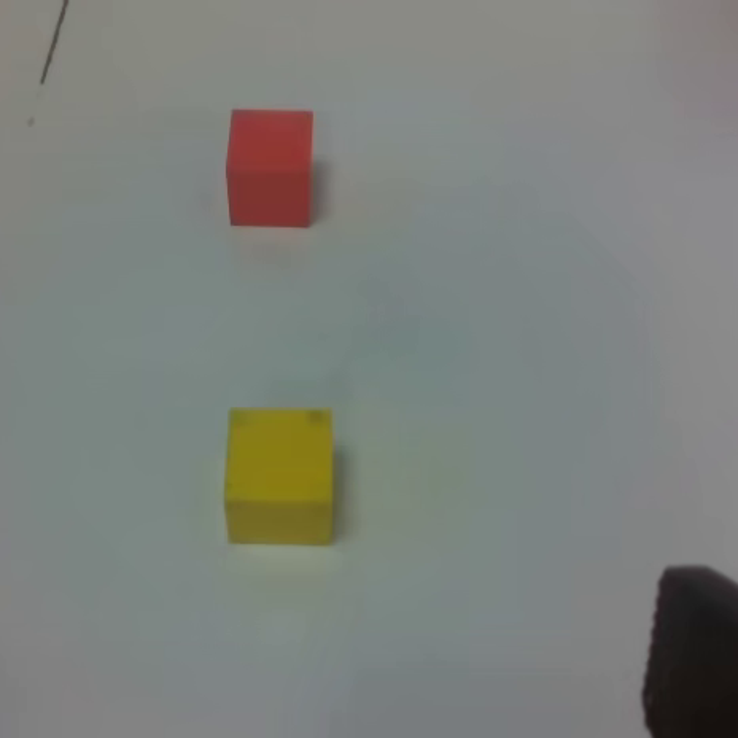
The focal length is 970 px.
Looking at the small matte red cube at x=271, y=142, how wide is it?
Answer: 38 mm
